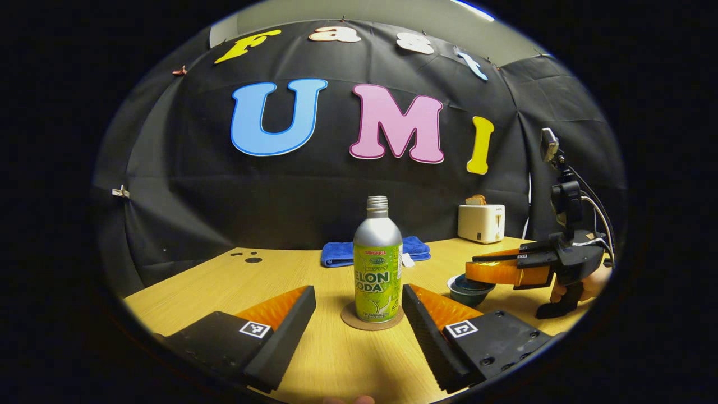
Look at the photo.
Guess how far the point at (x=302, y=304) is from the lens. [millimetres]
103mm
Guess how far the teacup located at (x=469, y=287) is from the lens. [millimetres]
205mm
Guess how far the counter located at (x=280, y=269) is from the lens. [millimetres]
403mm
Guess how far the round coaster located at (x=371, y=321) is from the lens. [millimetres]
201mm
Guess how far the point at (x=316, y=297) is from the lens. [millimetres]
284mm
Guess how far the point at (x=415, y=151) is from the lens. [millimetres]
601mm
